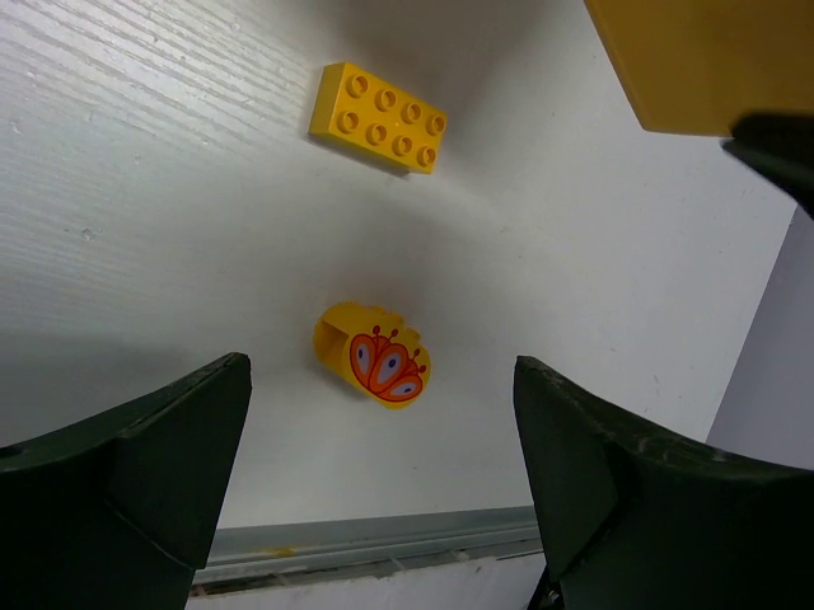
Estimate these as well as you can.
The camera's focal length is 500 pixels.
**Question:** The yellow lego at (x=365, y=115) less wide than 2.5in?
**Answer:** Yes

